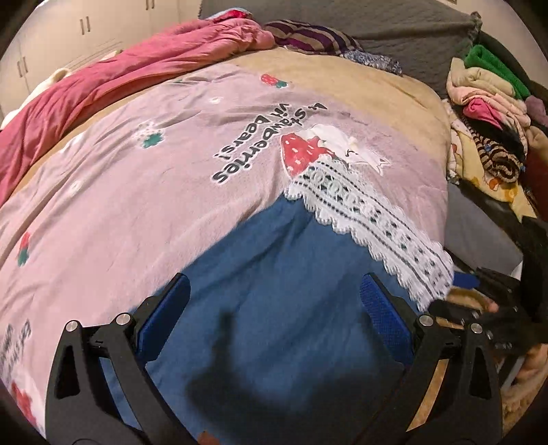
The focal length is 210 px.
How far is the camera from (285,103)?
327mm

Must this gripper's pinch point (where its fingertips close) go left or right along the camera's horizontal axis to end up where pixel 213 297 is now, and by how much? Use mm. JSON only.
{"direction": "left", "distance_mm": 43}

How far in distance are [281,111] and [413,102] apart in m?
0.445

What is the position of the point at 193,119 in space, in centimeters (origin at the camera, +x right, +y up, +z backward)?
(-13.1, 16.3, -30.2)

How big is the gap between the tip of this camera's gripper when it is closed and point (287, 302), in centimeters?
3.0

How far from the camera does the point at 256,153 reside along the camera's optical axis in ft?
0.842

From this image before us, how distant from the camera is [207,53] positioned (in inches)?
22.15

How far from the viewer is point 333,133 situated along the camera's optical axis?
285mm

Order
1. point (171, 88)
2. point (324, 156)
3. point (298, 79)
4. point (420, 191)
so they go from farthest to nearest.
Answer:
point (298, 79)
point (171, 88)
point (420, 191)
point (324, 156)

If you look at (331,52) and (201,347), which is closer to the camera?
(201,347)

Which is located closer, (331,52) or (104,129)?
(104,129)

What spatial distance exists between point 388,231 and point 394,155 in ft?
0.511

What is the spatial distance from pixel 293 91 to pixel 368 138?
185 millimetres

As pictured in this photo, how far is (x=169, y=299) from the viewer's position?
84mm

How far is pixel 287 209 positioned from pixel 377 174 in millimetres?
130

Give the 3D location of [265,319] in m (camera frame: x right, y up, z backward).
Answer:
(-0.006, -0.069, -0.134)

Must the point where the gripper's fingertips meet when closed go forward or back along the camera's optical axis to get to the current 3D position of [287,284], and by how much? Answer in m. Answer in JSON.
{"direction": "forward", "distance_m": 0.021}

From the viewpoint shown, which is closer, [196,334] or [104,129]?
[196,334]

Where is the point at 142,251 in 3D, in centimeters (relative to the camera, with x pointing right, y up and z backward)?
(-12.9, -3.2, -17.7)

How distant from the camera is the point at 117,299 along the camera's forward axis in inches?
5.75

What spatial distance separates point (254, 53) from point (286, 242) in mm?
905

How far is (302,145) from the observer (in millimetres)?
259

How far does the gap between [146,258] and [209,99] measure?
1.045 feet

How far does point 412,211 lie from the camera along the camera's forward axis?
0.209m

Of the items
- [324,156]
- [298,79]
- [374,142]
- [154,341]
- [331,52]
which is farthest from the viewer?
[331,52]

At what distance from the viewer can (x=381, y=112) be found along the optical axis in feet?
1.187

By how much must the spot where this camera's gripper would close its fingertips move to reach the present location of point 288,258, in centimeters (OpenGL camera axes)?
(1.3, 0.3, -3.5)
